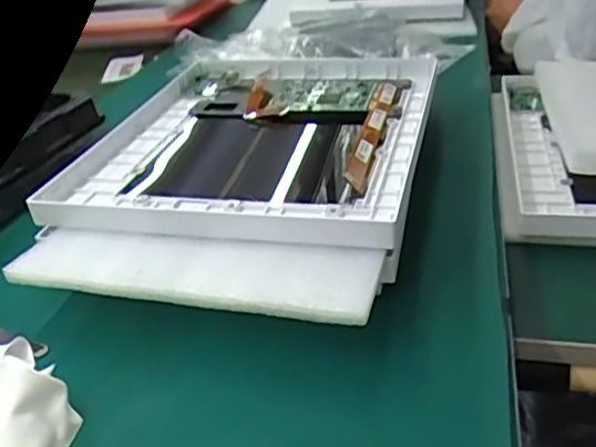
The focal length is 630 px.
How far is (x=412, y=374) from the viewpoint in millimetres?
347

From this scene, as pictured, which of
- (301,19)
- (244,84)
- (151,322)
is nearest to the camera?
(151,322)

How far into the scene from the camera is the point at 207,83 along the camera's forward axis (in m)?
0.648

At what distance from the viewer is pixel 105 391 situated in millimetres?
340

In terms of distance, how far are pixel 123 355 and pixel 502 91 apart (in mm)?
522

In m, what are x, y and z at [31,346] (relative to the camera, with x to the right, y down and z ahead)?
(-0.163, 0.076, 0.382)

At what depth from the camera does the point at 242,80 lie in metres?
0.640

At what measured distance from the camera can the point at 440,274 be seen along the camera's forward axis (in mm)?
412

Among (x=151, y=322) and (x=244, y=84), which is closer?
(x=151, y=322)

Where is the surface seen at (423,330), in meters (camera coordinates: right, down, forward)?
(0.074, 0.063, 0.369)

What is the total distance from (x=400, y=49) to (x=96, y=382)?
55.0 cm

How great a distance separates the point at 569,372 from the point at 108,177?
1.176 ft

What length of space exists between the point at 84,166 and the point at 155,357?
19.9 cm

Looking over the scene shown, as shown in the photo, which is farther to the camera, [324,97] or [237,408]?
[324,97]

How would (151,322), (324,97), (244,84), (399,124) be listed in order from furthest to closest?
(244,84) → (324,97) → (399,124) → (151,322)

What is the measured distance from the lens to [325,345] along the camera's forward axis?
1.174 ft

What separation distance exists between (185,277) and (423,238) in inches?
7.00

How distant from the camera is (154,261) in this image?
0.373 m

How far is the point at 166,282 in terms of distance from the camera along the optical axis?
0.355 metres

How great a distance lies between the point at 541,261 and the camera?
471 mm

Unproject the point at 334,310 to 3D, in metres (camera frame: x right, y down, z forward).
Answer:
(0.019, 0.045, 0.325)

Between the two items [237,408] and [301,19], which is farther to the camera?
[301,19]

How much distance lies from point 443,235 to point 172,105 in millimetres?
297
